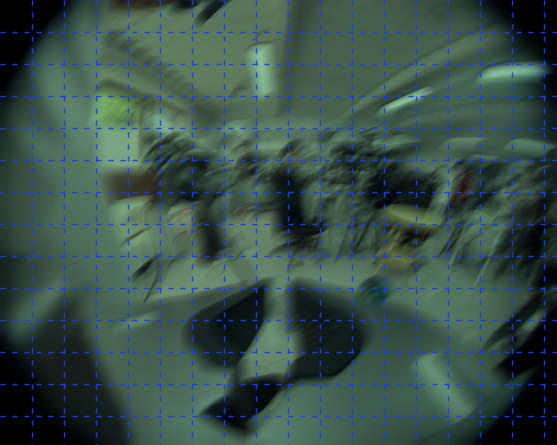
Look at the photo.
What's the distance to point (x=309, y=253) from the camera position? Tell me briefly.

Approximately 1.70 m.

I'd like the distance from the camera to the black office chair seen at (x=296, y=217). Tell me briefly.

Depth: 1.81 m.

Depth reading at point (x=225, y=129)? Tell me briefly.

4.09 m from the camera.

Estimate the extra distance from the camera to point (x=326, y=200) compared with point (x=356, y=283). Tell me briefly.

Looks like 0.34 m.

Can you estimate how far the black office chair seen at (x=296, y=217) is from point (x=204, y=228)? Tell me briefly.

Just about 1.22 m.

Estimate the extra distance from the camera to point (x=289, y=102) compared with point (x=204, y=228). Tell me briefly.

By about 1.12 m.

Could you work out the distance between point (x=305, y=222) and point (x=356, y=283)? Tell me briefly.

Around 0.90 m, point to point.

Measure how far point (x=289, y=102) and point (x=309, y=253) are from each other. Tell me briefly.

Looks like 3.45 m.

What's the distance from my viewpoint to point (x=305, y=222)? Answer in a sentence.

It's 1.61 m away.

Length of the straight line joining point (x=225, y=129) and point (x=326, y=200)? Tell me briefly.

Somewhere around 4.67 m.

